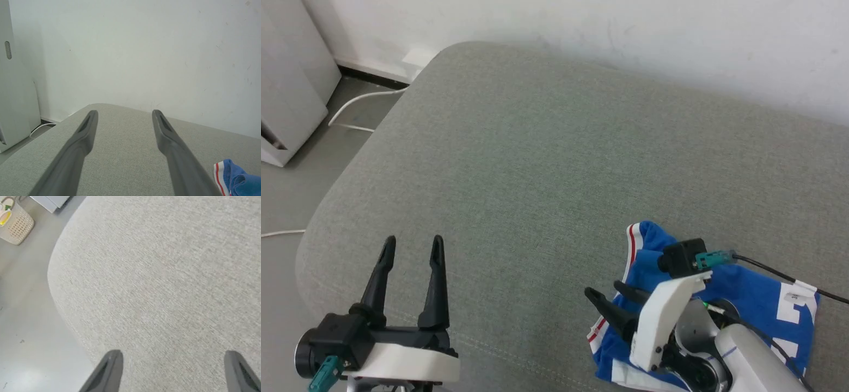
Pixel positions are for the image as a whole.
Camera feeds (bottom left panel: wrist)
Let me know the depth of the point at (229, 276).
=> 0.181 meters
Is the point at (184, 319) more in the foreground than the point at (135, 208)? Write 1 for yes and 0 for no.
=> 1
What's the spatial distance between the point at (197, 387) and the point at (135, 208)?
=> 0.220 meters
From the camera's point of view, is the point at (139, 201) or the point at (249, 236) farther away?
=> the point at (139, 201)
